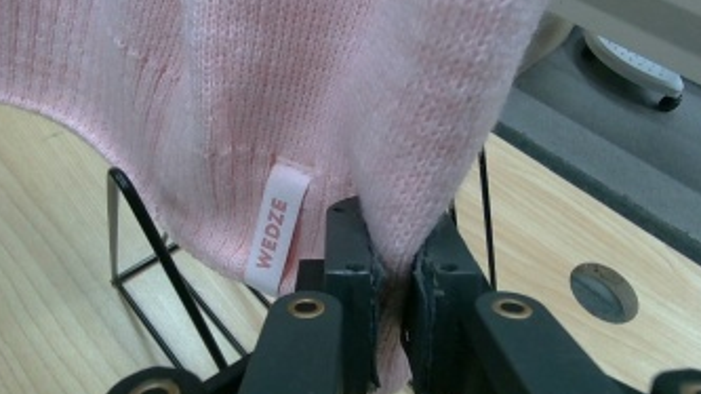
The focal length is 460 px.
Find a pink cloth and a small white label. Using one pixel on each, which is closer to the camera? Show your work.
Pink cloth: at (219, 64), depth ≈ 10.9 cm
Small white label: at (287, 180), depth ≈ 13.1 cm
Comparison: 10.9 < 13.1
Answer: pink cloth
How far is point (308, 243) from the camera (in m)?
0.138
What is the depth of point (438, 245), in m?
0.087
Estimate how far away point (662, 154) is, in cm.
139.5
